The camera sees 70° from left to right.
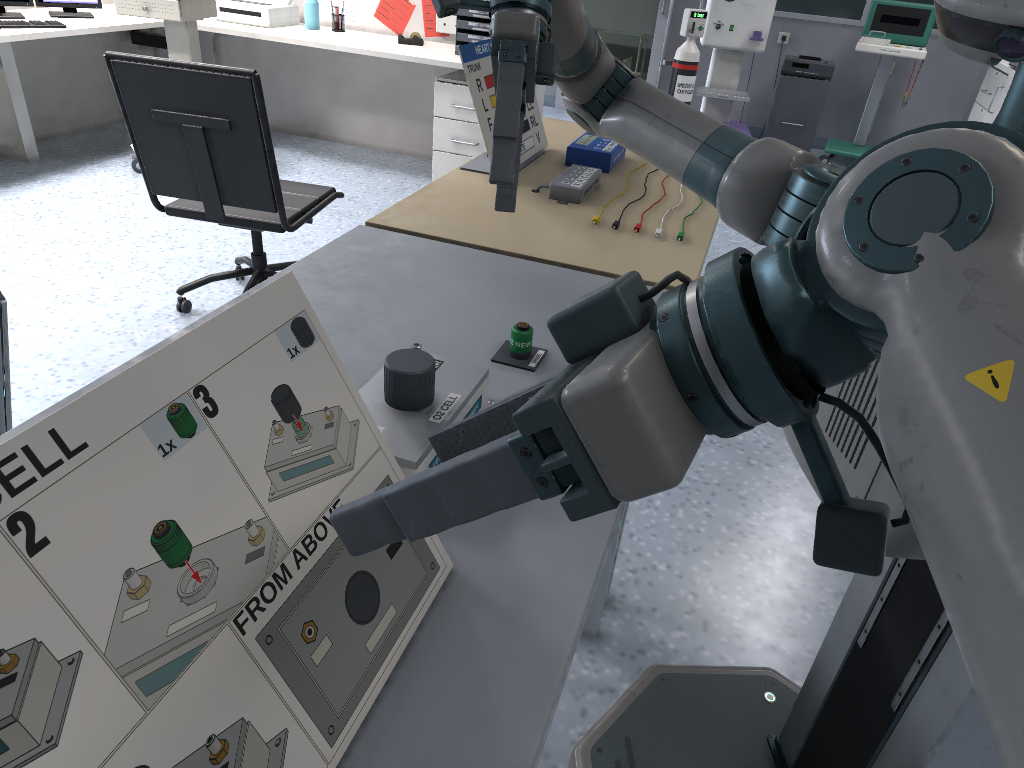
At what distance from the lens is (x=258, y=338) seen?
1.727 feet

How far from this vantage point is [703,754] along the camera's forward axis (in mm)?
1171

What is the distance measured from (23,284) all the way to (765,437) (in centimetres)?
290.4

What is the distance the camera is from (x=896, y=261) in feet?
0.71

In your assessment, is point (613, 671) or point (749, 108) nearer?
point (613, 671)

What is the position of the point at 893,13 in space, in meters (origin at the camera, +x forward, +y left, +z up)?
(5.366, -2.815, 2.734)

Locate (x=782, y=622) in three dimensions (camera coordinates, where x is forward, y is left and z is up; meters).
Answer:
(1.757, -0.654, -0.576)

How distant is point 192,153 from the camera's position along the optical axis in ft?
7.55

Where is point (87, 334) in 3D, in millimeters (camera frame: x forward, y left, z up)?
(2626, 1533, 179)

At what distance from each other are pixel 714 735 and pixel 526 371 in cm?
70.7

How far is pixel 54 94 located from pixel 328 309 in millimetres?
4688

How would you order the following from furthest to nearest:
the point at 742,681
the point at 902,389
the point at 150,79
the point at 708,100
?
the point at 708,100 → the point at 150,79 → the point at 742,681 → the point at 902,389

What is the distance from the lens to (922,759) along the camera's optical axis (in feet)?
2.72

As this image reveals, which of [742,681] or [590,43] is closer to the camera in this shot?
[590,43]

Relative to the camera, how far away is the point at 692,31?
4.93m

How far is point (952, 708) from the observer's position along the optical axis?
0.78 m

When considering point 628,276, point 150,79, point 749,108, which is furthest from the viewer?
point 749,108

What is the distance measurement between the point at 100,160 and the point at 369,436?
462.7cm

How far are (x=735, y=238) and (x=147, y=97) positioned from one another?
305.2cm

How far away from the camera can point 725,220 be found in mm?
925

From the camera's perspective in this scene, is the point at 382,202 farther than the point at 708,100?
No

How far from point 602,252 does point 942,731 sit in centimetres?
92.4

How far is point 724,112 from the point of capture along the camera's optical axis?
5.91m
